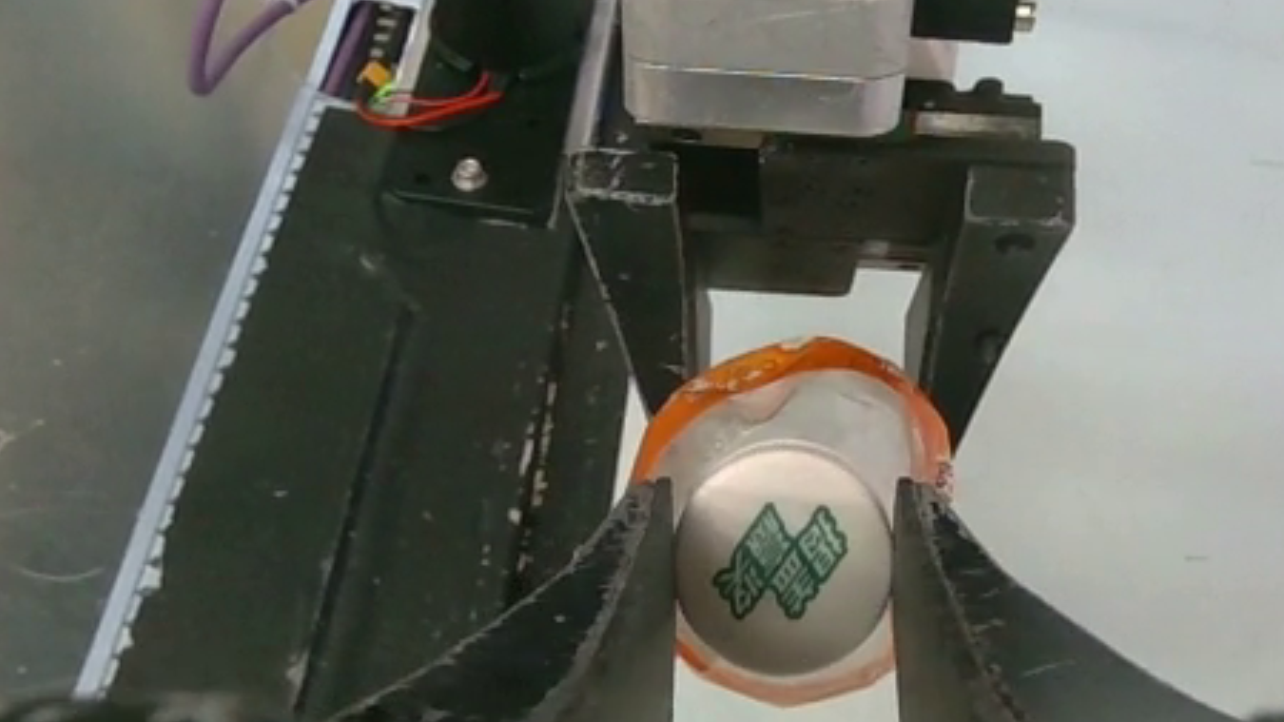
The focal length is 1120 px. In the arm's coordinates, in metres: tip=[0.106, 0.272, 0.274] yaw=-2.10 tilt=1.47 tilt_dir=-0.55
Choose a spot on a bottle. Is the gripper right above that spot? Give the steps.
Bottle: pixel (788, 443)
Spot straight below the gripper: (788, 504)
Offset right in the image ≈ 0.000 m
Offset up in the image ≈ 0.007 m
Image right, in the arm's axes = (cos(yaw), sin(yaw)) = (cos(-2.10), sin(-2.10)) = (-0.505, -0.863)
Image up, in the arm's axes = (-sin(yaw), cos(yaw)) = (0.863, -0.505)
Move = offset right × image right + offset up × image up = 0.000 × (-0.505, -0.863) + 0.007 × (0.863, -0.505) = (0.006, -0.004) m
Target = tip + move = (0.106, 0.272) + (0.006, -0.004) = (0.112, 0.268) m
Distance to move = √(0.006² + (-0.004)²) = 0.007 m
Lined up (within 0.02 m)? 0.007 < 0.02, so yes
